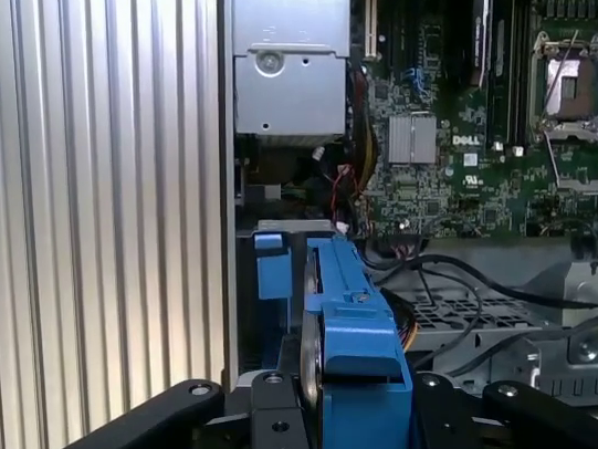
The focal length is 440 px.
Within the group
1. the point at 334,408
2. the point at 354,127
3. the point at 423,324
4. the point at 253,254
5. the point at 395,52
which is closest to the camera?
the point at 334,408

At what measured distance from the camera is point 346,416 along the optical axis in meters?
0.10

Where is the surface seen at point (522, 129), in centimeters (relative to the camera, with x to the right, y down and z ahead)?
(20.9, -8.9, 40.2)

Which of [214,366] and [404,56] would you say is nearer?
[404,56]

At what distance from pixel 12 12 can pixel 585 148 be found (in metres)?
0.54

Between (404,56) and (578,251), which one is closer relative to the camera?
(404,56)

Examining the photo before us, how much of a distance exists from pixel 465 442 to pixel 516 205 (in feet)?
1.25

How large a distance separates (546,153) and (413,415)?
1.275 ft

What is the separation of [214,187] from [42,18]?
0.21m

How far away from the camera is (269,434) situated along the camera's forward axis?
0.09 metres

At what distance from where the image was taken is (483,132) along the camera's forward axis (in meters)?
0.41

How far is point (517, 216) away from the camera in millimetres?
420

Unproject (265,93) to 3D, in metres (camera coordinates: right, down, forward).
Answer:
(-0.019, -0.073, 0.244)

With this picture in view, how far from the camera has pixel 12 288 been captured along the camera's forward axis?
39.9 centimetres

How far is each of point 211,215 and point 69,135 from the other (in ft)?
0.47

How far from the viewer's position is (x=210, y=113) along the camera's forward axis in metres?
0.40

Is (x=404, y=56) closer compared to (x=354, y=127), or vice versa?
(x=354, y=127)

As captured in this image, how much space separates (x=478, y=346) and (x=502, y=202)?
0.15 m

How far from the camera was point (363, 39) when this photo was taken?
38.3cm

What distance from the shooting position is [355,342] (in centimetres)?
10.9

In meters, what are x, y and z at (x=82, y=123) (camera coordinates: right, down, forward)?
(-0.194, -0.091, 0.392)

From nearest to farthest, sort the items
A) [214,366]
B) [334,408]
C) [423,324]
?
[334,408]
[423,324]
[214,366]

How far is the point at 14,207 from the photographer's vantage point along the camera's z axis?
39.3cm
